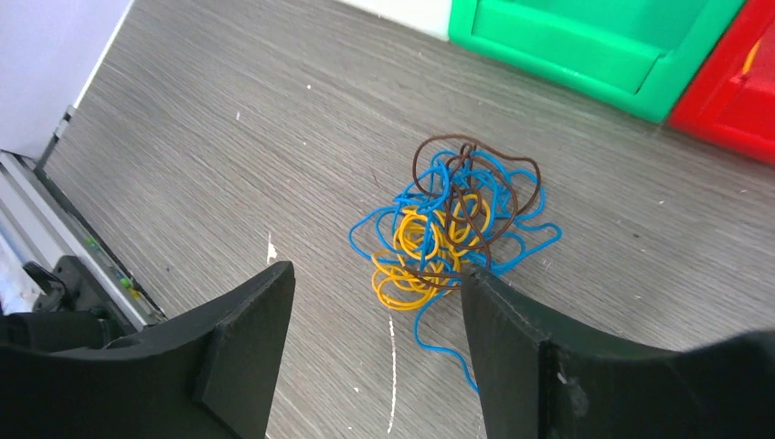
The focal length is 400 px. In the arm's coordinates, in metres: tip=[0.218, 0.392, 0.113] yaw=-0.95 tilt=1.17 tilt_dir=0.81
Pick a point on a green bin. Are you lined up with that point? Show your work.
Green bin: pixel (622, 49)
Where the gripper would land, going straight down: (432, 289)
Offset right in the image ≈ 0.102 m
Offset up in the image ≈ 0.099 m
Image right, in the arm's axes = (cos(yaw), sin(yaw)) = (cos(-0.95), sin(-0.95)) = (0.582, -0.813)
Image up, in the arm's axes = (-sin(yaw), cos(yaw)) = (0.813, 0.582)
Move = offset right × image right + offset up × image up = 0.102 × (0.582, -0.813) + 0.099 × (0.813, 0.582) = (0.140, -0.025) m
Goal = tip + move = (0.218, 0.392) + (0.140, -0.025) = (0.358, 0.367) m
Length of the move = √(0.140² + (-0.025)²) = 0.142 m
Lined up (within 0.02 m)? 0.142 ≥ 0.02, so no
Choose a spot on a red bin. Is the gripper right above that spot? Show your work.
Red bin: pixel (725, 107)
Where the gripper would land, going straight down: (432, 289)
Offset right in the image ≈ 0.135 m
Offset up in the image ≈ 0.066 m
Image right, in the arm's axes = (cos(yaw), sin(yaw)) = (cos(-0.95), sin(-0.95)) = (0.582, -0.813)
Image up, in the arm's axes = (-sin(yaw), cos(yaw)) = (0.813, 0.582)
Move = offset right × image right + offset up × image up = 0.135 × (0.582, -0.813) + 0.066 × (0.813, 0.582) = (0.132, -0.071) m
Goal = tip + move = (0.218, 0.392) + (0.132, -0.071) = (0.350, 0.321) m
Length of the move = √(0.132² + (-0.071)²) = 0.150 m
Lined up (within 0.02 m)? 0.150 ≥ 0.02, so no
